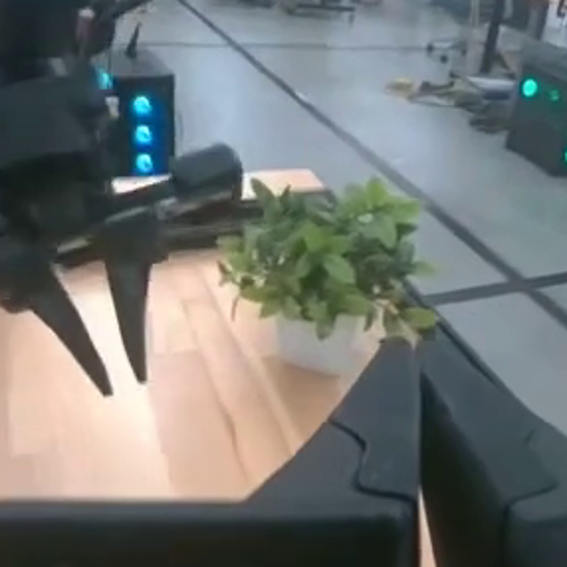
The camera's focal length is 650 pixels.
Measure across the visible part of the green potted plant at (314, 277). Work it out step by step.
Actual size: about 14.4 cm
Edges: (223, 277), (413, 277)
Size in pixels = 413 - 223 = 190 px
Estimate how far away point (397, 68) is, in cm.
508.4
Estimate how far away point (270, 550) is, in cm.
3.4
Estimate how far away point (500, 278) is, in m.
2.435
